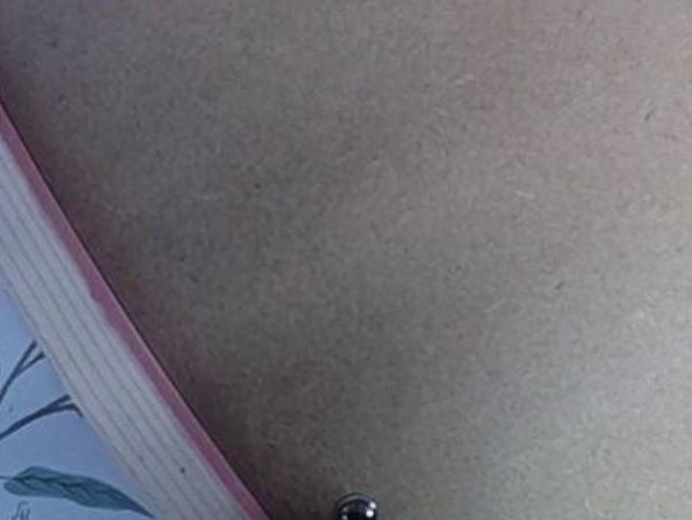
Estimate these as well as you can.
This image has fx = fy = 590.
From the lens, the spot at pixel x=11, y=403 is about 11 centimeters away.
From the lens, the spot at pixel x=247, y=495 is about 10 centimeters away.
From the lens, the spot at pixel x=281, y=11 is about 10 centimeters away.
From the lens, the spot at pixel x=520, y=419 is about 10 centimeters away.
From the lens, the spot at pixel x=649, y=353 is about 10 centimeters away.
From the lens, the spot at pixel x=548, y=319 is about 10 centimeters away.
